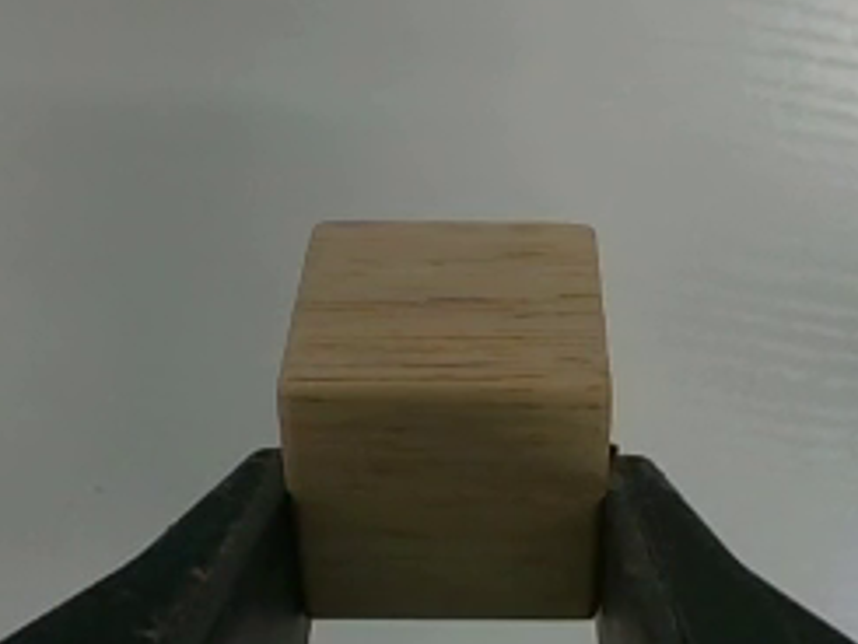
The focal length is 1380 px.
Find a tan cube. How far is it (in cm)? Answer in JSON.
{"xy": [443, 397], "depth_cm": 12.3}
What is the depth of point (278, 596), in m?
0.124
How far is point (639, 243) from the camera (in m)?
0.262
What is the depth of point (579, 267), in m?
0.137
